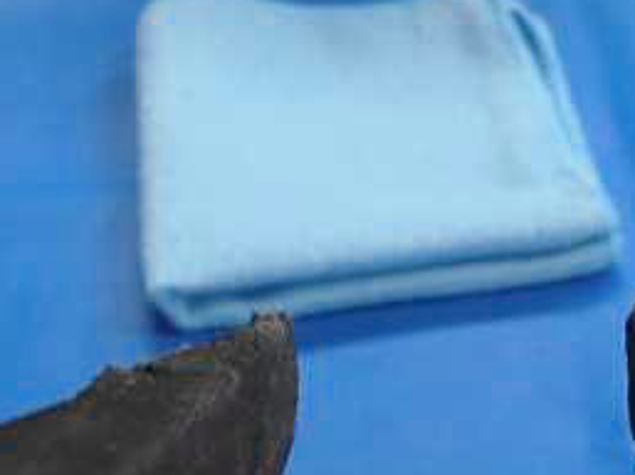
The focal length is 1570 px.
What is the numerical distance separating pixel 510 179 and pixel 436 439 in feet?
0.32

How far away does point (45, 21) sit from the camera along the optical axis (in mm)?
600

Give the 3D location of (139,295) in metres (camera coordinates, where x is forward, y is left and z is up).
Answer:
(0.483, 0.054, -0.018)

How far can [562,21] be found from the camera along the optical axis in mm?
580

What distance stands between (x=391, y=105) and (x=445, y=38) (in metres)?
0.04

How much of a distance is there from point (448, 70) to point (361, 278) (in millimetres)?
104

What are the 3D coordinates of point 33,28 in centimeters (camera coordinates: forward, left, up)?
(59.6, 10.5, 7.8)

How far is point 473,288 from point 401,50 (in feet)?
0.38

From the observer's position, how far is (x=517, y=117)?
51.6 centimetres

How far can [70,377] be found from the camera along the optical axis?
46.0cm

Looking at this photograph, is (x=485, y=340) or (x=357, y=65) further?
(x=357, y=65)

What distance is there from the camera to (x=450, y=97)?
20.81 inches

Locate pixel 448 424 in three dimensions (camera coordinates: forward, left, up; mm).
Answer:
(436, -36, -52)

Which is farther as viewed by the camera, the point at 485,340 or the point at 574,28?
the point at 574,28

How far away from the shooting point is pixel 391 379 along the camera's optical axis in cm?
45.0

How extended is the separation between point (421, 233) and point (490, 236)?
21 millimetres

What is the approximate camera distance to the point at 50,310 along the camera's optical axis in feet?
1.58

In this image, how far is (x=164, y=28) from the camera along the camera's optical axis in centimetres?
55.3

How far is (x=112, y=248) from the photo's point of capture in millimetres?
500

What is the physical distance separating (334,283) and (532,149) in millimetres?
84
